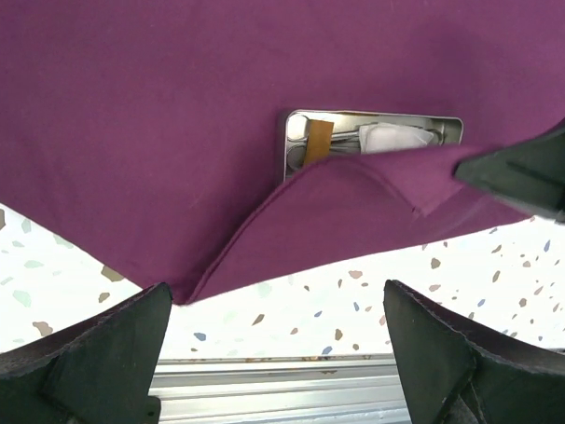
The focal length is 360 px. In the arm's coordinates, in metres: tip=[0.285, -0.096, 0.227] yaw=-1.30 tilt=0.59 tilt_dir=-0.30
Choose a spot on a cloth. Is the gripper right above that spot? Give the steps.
Cloth: at (137, 108)
Where the gripper would land: (207, 177)
Error right in the picture: about -0.053 m
Error up in the picture: about 0.061 m
Picture right, in the arm's axes = (cos(yaw), sin(yaw)) = (cos(-1.30), sin(-1.30)) = (0.267, -0.964)
Picture up, in the arm's axes = (-sin(yaw), cos(yaw)) = (0.964, 0.267)
Move = error right * picture right + error up * picture up = -0.053 * (0.267, -0.964) + 0.061 * (0.964, 0.267) = (0.045, 0.067) m
Target = tip + move = (0.285, -0.096) + (0.045, 0.067) = (0.330, -0.029) m
Length of the move = sqrt(0.045^2 + 0.067^2) = 0.081 m
Lined up (within 0.02 m)? 0.081 >= 0.02, so no
